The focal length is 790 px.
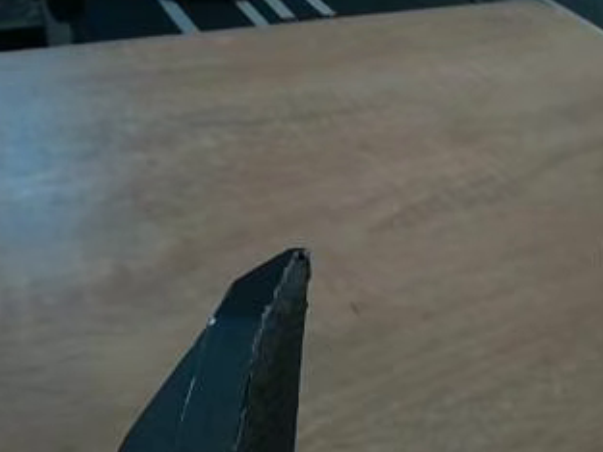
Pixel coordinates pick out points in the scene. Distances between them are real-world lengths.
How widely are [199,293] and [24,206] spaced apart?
0.326 ft

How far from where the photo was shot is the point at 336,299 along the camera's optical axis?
0.34 m

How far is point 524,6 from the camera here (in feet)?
2.14

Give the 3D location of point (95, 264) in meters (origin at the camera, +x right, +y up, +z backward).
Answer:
(-0.086, -0.016, -0.348)

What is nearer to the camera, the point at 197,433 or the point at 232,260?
the point at 197,433

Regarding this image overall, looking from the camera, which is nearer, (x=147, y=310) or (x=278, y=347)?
(x=278, y=347)

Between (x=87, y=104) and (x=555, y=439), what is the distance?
309 mm

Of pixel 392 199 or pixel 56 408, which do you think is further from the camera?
pixel 392 199

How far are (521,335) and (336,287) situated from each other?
0.08 metres

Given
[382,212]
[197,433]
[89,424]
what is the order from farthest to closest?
[382,212] > [89,424] > [197,433]

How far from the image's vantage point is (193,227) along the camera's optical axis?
37.3 cm

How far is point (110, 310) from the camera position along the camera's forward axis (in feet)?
1.07

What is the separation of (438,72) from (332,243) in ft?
0.68

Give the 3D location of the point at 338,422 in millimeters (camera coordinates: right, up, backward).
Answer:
(14, -70, -287)

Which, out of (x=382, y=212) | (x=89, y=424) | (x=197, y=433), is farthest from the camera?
(x=382, y=212)

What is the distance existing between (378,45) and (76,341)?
1.073ft

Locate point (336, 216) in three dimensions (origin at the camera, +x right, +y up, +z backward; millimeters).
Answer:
(17, 5, -389)

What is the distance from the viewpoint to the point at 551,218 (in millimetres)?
398

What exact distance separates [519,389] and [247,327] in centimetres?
23.9

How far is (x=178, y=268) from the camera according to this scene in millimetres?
350

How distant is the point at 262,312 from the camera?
3.56 inches

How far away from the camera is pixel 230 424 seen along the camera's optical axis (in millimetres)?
76

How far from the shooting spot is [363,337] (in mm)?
323
